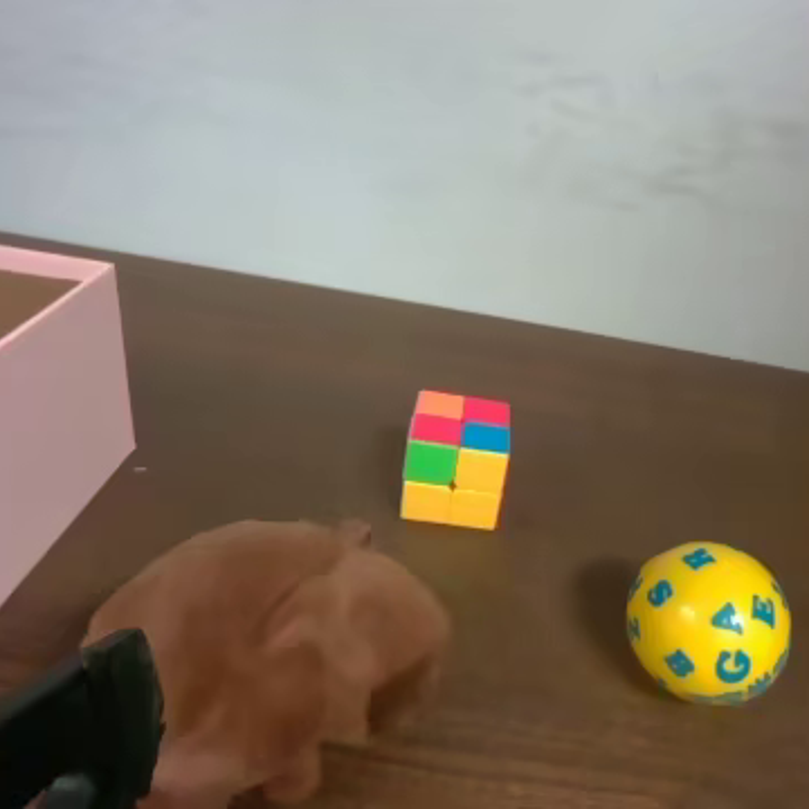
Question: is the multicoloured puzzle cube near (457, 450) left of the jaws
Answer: Yes.

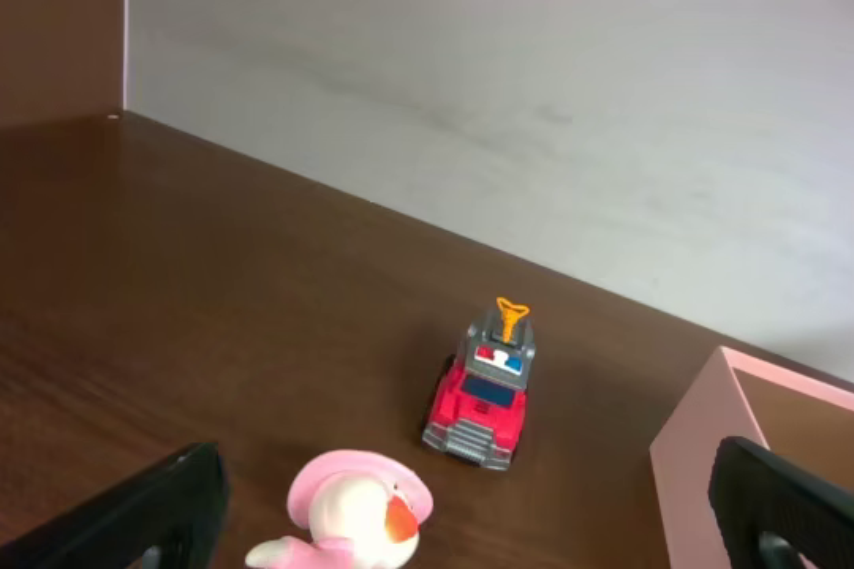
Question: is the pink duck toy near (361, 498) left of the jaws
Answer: Yes.

